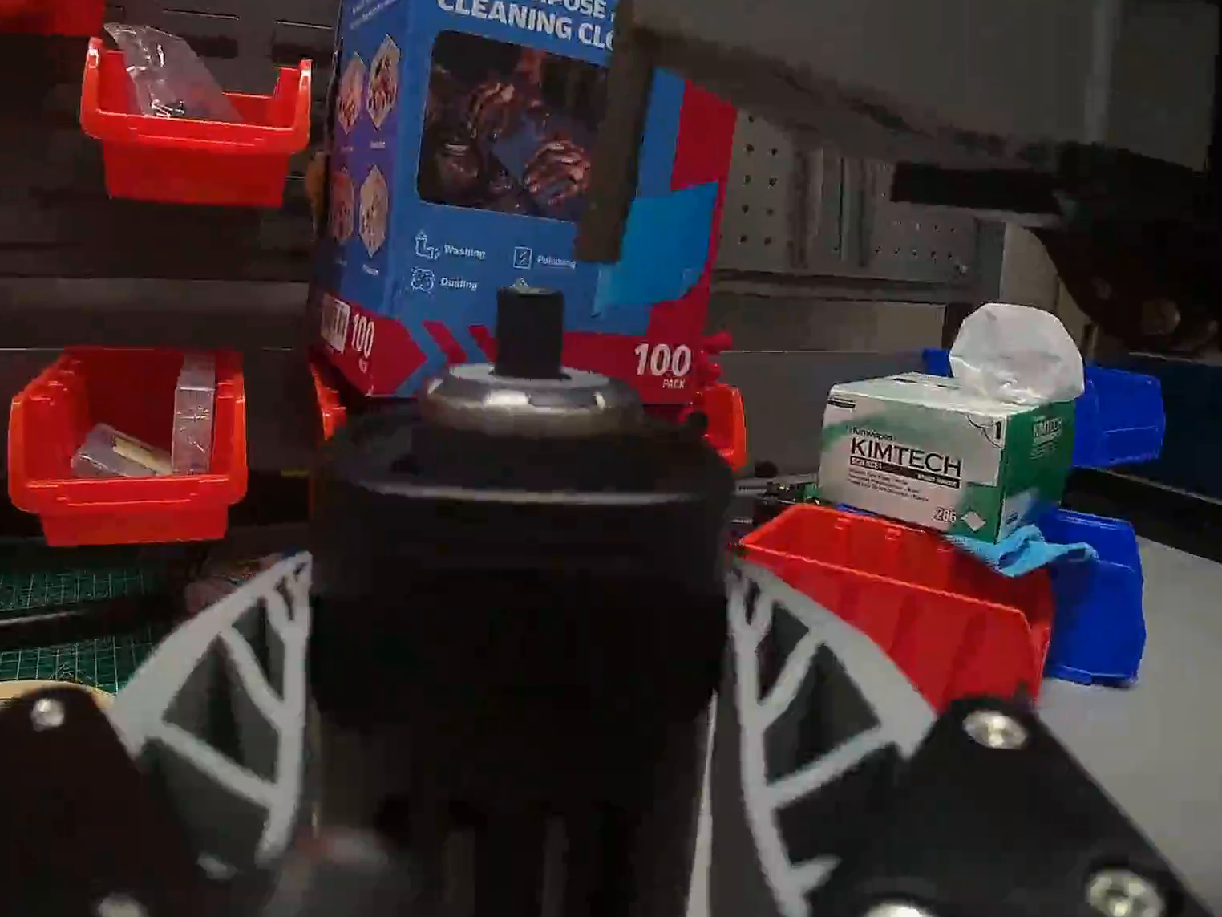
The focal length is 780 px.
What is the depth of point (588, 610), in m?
0.098
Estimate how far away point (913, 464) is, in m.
0.455
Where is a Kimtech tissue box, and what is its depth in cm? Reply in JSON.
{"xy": [921, 448], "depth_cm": 45.2}
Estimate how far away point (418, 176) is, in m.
0.335
